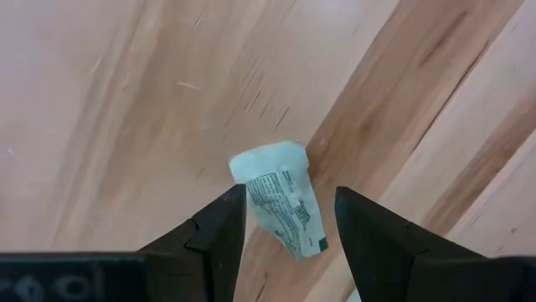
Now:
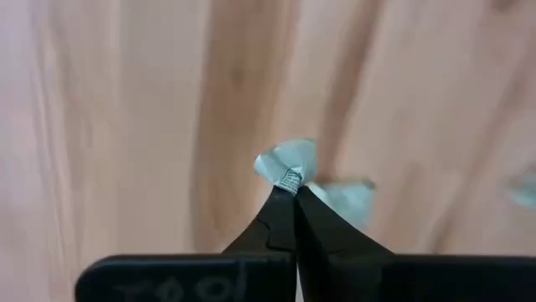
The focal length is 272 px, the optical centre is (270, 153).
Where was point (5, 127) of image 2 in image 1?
[39, 93]
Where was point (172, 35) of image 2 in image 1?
[302, 56]
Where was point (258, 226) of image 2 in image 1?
on the gripper
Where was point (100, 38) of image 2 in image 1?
[216, 28]
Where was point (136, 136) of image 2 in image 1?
[204, 156]
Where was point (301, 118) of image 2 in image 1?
[399, 194]
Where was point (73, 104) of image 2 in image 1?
[143, 93]
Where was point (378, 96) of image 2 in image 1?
[485, 195]
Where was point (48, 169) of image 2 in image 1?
[71, 161]
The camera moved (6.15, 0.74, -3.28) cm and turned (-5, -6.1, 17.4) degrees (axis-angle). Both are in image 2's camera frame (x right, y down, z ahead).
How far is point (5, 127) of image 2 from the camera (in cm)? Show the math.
In image 1: (39, 93)
Lens distortion: small
With the camera's turn undone = (39, 93) rotated by (5, 6.1, -17.4) degrees = (72, 137)
Parallax in x = 72 - 5 = 67 px
Pixels from centre = 72 - 270 = -198 px
Depth = (focal length * move right - pixels from centre * move ahead) / parallax = (272 * 6.15 - (-198) * (-3.28)) / 67 = (1672.8 - 649.44) / 67 = 1023.36 / 67 = 15.3 cm
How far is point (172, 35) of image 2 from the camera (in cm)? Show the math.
In image 1: (302, 56)
Lens distortion: small
With the camera's turn undone = (302, 56) rotated by (5, 6.1, -17.4) degrees = (297, 17)
Parallax in x = 297 - 172 = 125 px
Pixels from centre = 297 - 270 = 27 px
Depth = (focal length * move right - pixels from centre * move ahead) / parallax = (272 * 6.15 - 27 * (-3.28)) / 125 = (1672.8 - (-88.56)) / 125 = 1761.36 / 125 = 14.1 cm
